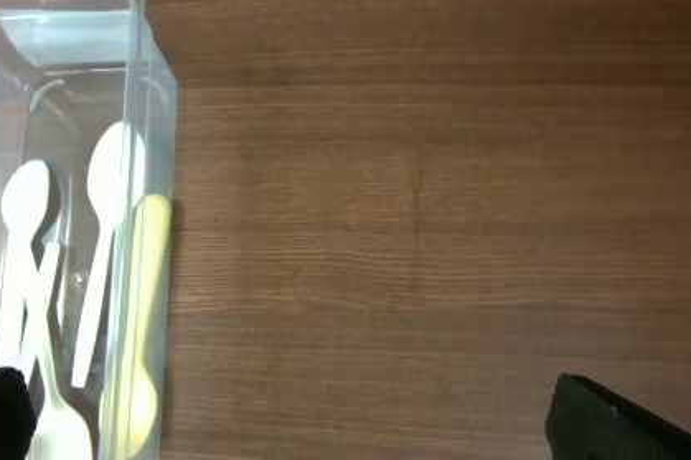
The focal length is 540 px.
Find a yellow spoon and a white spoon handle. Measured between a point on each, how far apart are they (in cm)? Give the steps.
Yellow spoon: pixel (134, 414), depth ≈ 31.3 cm
White spoon handle: pixel (86, 348), depth ≈ 33.6 cm
Difference across the image ≈ 4.9 cm
Depth difference = 33.6 - 31.3 = 2.3 cm
Distance = √(difference across the image² + depth difference²) = √(4.9² + 2.3²) = 5.4 cm
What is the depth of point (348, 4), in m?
0.376
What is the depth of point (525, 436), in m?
0.307
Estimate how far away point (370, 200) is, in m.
0.344
